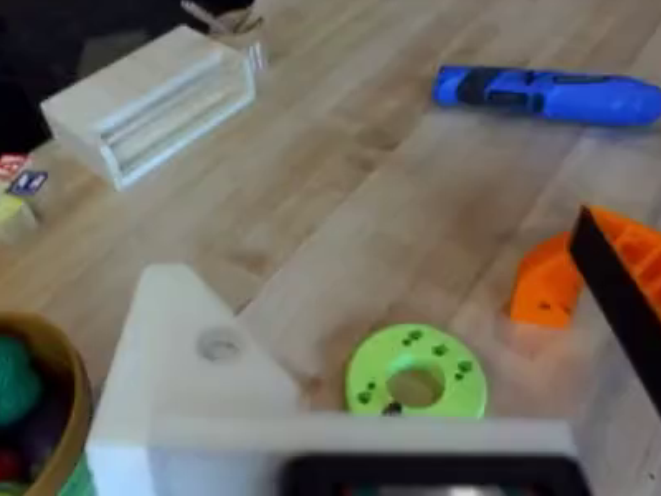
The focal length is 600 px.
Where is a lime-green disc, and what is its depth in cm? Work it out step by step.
Location: (413, 372)
Edge pixels: (348, 368), (481, 372)
Span in pixels = √((481 − 348)² + (372 − 368)²) = 133 px
Physical span ≈ 8.7 cm
Distance = focal length × physical span / span in pixels = 600 × 8.7 / 133 = 39.2 cm
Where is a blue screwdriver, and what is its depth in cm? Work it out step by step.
Location: (547, 96)
Edge pixels: (555, 120), (559, 71)
Span in pixels = √((559 − 555)² + (120 − 71)²) = 49 px
Physical span ≈ 4.7 cm
Distance = focal length × physical span / span in pixels = 600 × 4.7 / 49 = 57.6 cm
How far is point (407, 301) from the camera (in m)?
0.464
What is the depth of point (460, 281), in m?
0.473
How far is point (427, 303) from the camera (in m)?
0.462
